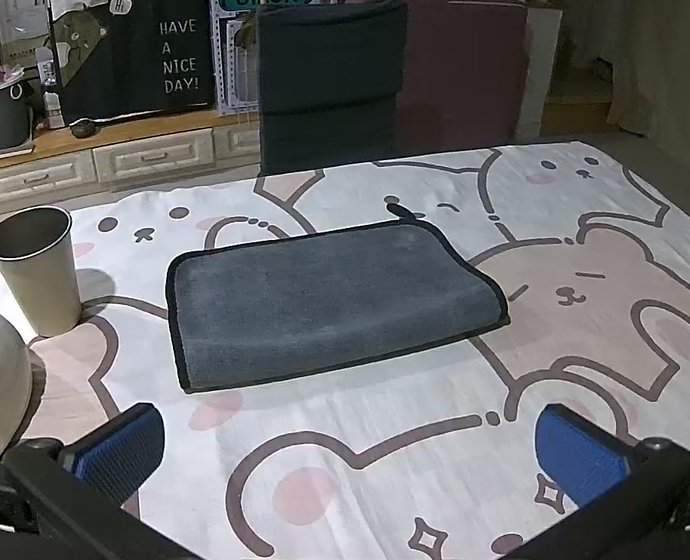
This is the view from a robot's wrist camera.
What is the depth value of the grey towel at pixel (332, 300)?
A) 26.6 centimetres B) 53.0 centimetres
B) 53.0 centimetres
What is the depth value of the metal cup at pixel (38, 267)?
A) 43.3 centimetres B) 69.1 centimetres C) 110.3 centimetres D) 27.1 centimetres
A) 43.3 centimetres
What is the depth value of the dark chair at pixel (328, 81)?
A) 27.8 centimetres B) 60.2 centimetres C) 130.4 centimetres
C) 130.4 centimetres
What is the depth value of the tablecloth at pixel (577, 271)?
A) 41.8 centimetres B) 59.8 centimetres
B) 59.8 centimetres
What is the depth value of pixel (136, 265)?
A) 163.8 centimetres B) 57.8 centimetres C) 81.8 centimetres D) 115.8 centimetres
B) 57.8 centimetres
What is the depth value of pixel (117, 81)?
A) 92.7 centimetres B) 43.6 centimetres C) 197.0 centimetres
C) 197.0 centimetres
